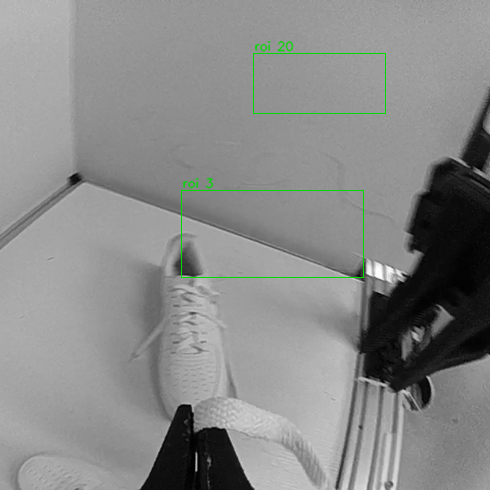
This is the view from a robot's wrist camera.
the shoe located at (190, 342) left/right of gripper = left
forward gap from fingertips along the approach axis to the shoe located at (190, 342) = 282 mm
